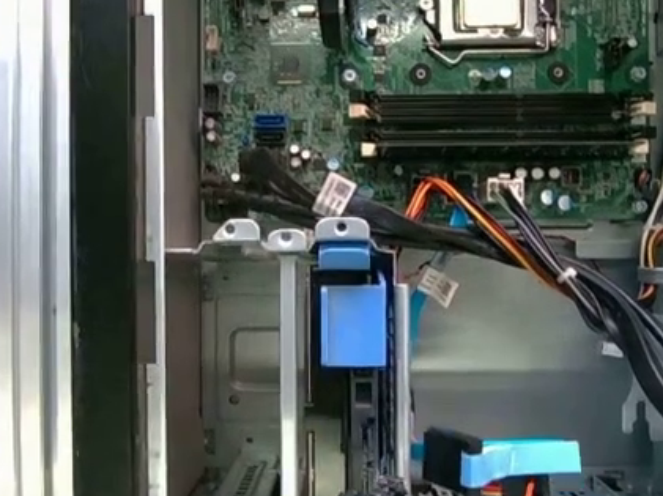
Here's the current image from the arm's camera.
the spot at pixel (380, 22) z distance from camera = 344 mm
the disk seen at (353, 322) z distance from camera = 200 mm
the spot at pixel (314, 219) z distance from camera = 282 mm
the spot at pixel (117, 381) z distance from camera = 183 mm
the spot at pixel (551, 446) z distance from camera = 158 mm
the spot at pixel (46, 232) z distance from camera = 362 mm
